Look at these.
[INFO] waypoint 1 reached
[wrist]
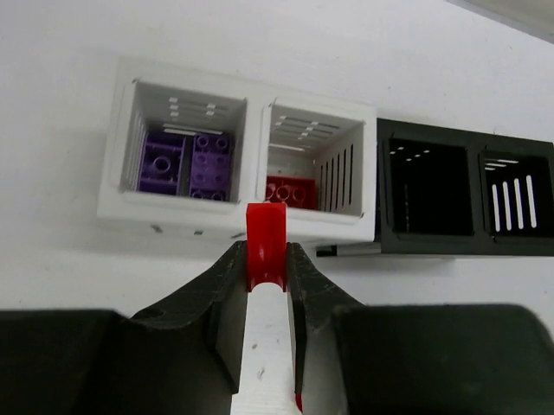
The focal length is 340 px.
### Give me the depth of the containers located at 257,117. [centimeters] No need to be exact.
It's 24 cm away.

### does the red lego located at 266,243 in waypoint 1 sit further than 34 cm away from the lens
No.

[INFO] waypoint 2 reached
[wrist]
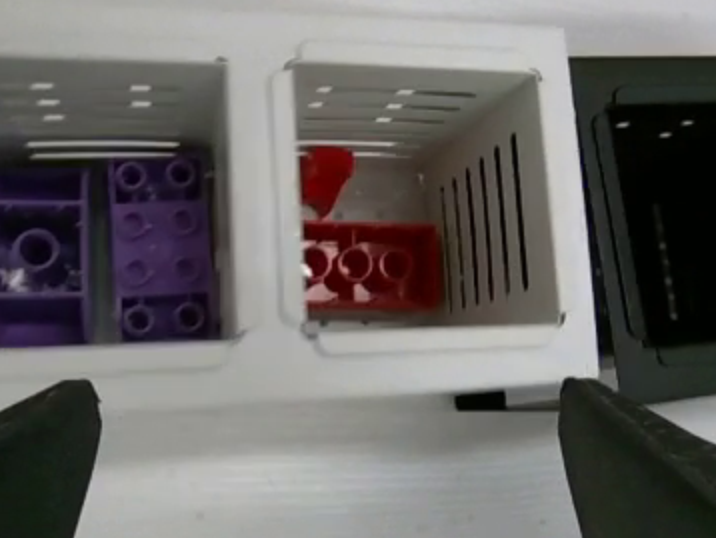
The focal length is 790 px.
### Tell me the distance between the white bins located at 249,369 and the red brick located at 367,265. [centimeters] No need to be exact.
Roughly 12 cm in a straight line.

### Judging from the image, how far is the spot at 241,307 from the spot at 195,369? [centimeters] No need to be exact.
About 2 cm apart.

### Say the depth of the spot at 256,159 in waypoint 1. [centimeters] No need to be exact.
Somewhere near 23 cm.

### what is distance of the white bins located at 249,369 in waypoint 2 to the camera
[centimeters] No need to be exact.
Estimated at 20 cm.

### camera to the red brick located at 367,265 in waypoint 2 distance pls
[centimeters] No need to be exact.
The camera is 31 cm from the red brick located at 367,265 in waypoint 2.

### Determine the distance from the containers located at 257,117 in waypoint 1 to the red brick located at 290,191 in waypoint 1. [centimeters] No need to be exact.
My estimate is 11 cm.

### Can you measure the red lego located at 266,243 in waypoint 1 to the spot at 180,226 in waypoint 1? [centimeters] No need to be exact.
Best guess: 11 cm.

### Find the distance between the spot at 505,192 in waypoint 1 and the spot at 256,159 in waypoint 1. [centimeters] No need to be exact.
That's roughly 28 cm.

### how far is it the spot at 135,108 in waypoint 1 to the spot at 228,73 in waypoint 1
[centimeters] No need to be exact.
17 cm or so.

